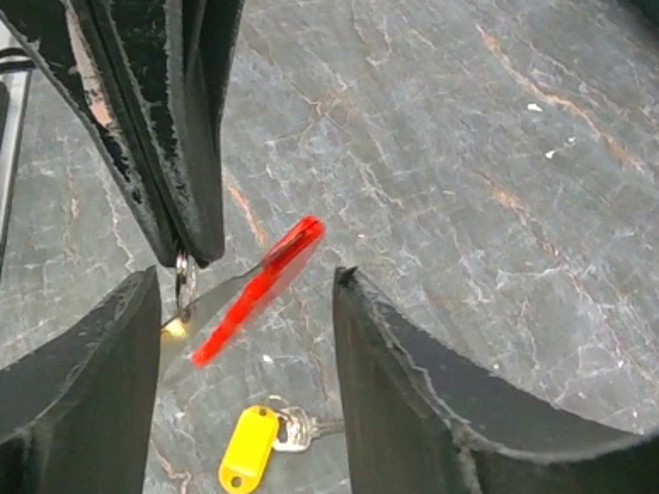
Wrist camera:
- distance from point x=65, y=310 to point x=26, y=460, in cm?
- About 39.6 cm.
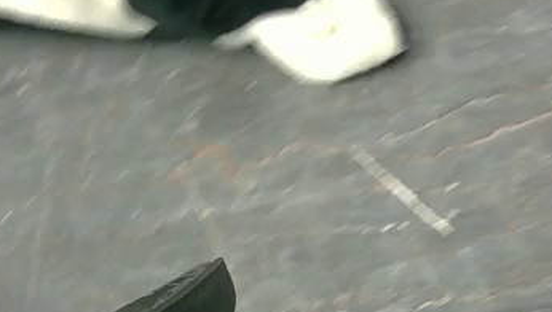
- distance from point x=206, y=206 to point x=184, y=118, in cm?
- About 6.1 cm.
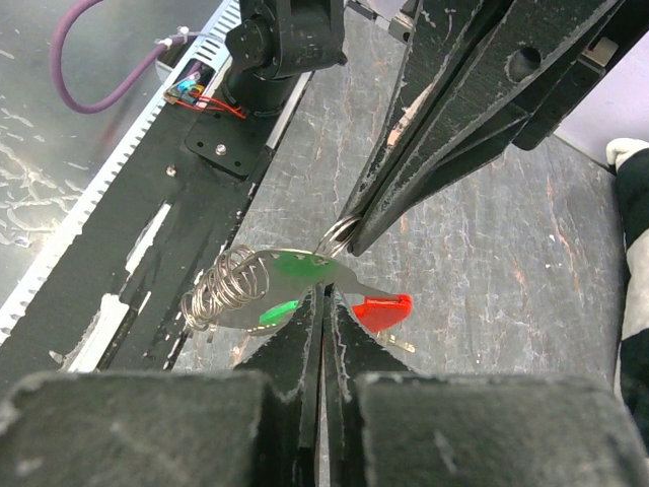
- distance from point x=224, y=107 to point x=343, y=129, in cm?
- About 14.3 cm.
